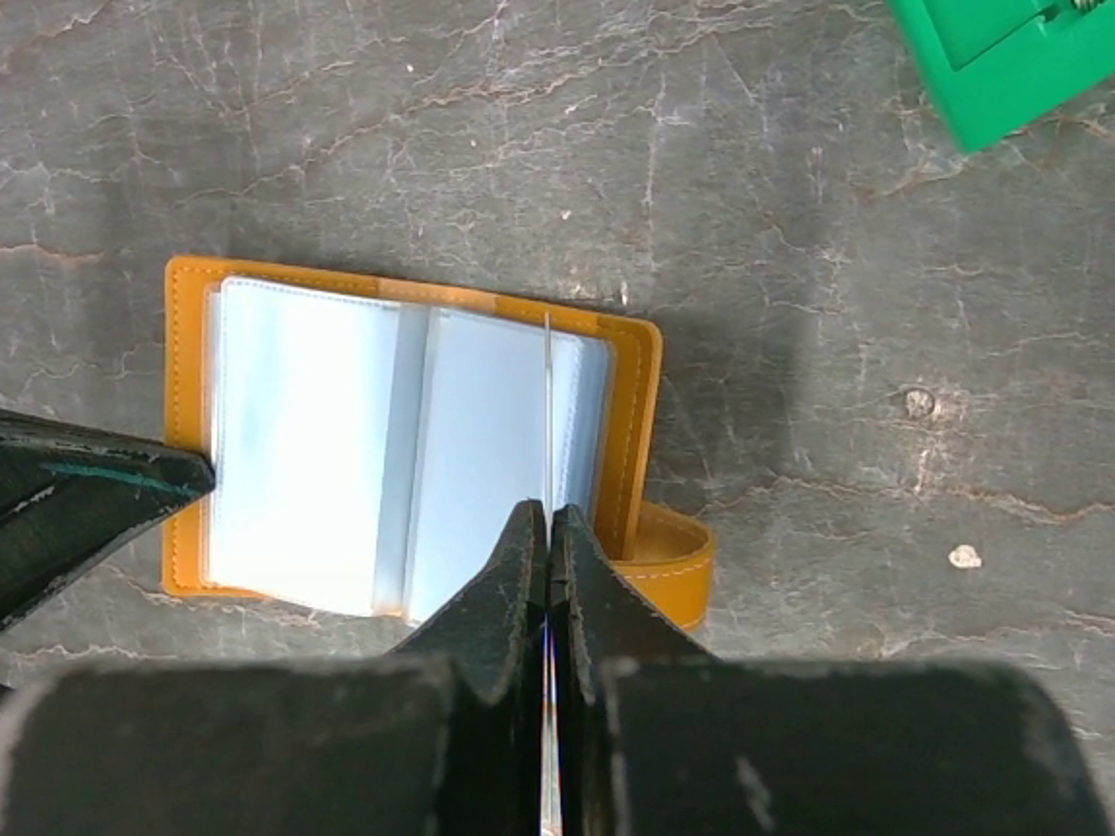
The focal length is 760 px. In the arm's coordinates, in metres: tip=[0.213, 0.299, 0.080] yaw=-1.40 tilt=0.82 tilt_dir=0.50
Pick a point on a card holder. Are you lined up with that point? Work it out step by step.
Card holder: pixel (660, 547)
Spot straight below the gripper: (606, 483)
Error right in the picture ≈ 0.012 m
Error up in the picture ≈ -0.016 m
Picture right, in the arm's axes = (cos(yaw), sin(yaw)) = (cos(-1.40), sin(-1.40)) = (0.170, -0.985)
Picture up, in the arm's axes = (-sin(yaw), cos(yaw)) = (0.985, 0.170)
Move = error right × picture right + error up × picture up = 0.012 × (0.170, -0.985) + (-0.016) × (0.985, 0.170) = (-0.014, -0.015) m
Goal = tip + move = (0.213, 0.299) + (-0.014, -0.015) = (0.199, 0.284) m
Distance to move = √((-0.014)² + (-0.015)²) = 0.021 m
Lined up (within 0.02 m)? 0.021 ≥ 0.02, so no
